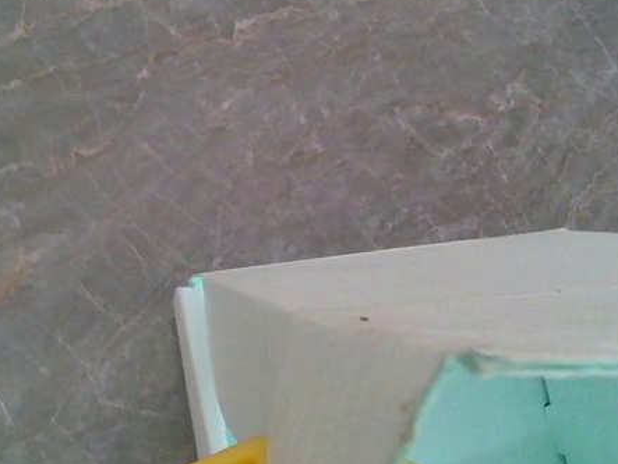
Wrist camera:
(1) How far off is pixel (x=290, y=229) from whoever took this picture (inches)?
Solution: Looks like 9.1 in.
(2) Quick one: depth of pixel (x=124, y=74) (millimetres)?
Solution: I'd say 235 mm.
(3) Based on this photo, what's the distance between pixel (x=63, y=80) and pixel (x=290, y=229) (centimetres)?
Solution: Looks like 11.5 cm.
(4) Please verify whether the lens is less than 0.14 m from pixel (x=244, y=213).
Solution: no
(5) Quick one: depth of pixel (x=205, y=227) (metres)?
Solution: That's 0.222 m.
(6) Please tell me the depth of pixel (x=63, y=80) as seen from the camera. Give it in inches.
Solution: 8.9 in from the camera.
